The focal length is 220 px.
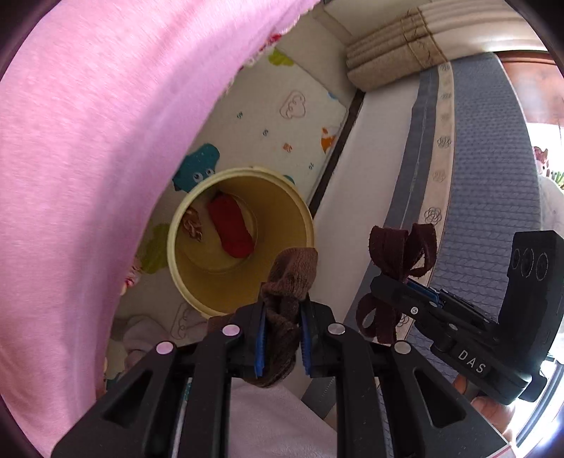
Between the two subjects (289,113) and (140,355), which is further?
(289,113)

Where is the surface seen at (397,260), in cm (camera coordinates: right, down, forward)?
(7.6, 1.6, 13.0)

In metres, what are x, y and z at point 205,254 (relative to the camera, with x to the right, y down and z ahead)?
(-0.211, 0.051, 0.567)

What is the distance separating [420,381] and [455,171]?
0.435 metres

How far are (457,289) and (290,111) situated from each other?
0.700 m

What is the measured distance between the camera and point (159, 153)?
19.1 cm

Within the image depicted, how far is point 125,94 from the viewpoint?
8.0 centimetres

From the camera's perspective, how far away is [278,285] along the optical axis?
9.4 cm

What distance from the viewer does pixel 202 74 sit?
152mm

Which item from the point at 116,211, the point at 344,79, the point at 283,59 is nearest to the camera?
the point at 116,211

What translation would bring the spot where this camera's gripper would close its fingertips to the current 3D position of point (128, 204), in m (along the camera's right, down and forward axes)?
(-0.148, -0.065, 0.038)

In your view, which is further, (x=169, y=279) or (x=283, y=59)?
(x=283, y=59)

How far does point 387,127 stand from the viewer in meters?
0.573

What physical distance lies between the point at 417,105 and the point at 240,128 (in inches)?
20.98

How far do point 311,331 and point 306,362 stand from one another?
0.013 metres

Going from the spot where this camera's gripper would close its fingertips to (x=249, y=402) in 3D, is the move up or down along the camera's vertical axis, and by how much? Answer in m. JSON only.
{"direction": "down", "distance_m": 0.241}

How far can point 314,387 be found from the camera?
36.8 centimetres

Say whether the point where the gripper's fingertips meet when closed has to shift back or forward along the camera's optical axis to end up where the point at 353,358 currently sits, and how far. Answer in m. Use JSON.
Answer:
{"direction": "back", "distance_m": 0.070}

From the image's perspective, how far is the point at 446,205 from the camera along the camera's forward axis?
31.4cm

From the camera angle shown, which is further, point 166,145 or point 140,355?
point 140,355

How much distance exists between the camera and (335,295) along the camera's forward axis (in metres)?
0.505

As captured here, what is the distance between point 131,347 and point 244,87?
2.672 ft

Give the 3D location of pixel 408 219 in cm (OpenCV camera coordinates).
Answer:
(24.8, -3.3, 38.0)

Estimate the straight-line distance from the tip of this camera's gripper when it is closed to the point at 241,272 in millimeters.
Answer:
468

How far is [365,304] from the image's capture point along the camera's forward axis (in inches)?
6.12

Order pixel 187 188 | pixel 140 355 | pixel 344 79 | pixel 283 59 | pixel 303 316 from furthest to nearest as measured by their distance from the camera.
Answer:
pixel 344 79, pixel 283 59, pixel 187 188, pixel 140 355, pixel 303 316

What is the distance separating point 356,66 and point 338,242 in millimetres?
741
